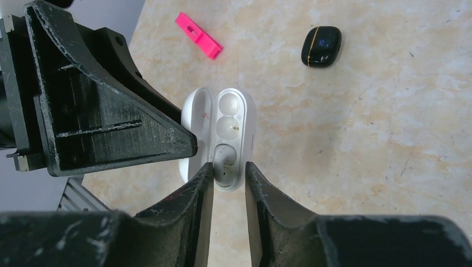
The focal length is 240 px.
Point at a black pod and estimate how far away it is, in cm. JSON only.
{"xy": [321, 45], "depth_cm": 29.4}
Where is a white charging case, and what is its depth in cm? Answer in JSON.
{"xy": [219, 118], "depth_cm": 15.0}
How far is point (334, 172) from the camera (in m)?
0.277
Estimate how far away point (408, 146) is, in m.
0.244
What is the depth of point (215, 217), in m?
0.352
